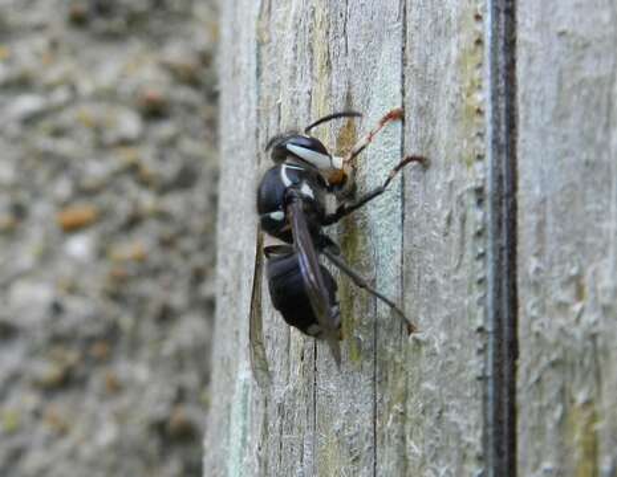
(1) Given the insect and the small stone located at column 77, row 217, return the one farther from the camera.
1. the small stone 2. the insect
Solution: 1
(2) Checking: how far is point column 94, row 333 from my camera right now?
1. 28.5 cm 2. 15.3 cm
Solution: 2
(3) What's the range from the camera to point column 340, row 57?
1. 3.9 cm 2. 8.3 cm 3. 37.8 cm 4. 17.7 cm
Solution: 2
(4) Depth reading at point column 447, row 53?
1. 4.0 cm 2. 1.2 cm 3. 7.4 cm 4. 2.2 cm
Solution: 3
